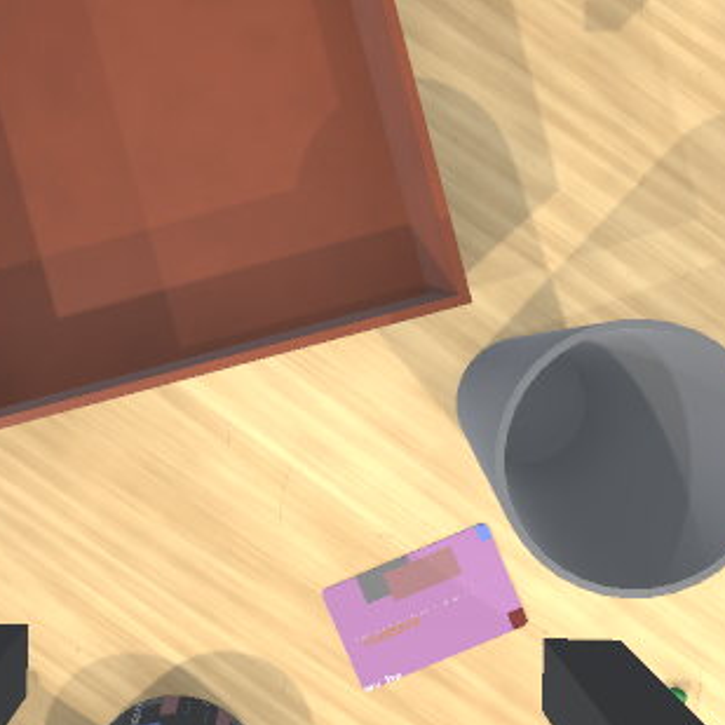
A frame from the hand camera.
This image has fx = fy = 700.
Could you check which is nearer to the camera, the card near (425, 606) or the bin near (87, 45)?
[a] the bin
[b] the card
[a]
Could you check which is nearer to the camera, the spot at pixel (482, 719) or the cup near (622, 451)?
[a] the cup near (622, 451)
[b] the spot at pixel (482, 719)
[a]
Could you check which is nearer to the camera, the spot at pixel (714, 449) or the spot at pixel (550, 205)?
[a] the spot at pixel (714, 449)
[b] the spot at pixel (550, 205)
[a]
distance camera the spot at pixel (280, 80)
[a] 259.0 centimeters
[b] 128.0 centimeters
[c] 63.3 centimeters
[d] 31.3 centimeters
[d]
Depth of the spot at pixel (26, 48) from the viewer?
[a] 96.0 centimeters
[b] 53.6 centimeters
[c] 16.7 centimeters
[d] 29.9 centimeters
[d]
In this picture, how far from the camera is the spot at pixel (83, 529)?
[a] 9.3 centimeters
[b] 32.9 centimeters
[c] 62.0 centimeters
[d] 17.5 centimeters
[b]
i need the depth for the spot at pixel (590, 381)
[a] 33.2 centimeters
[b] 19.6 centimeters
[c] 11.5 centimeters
[a]
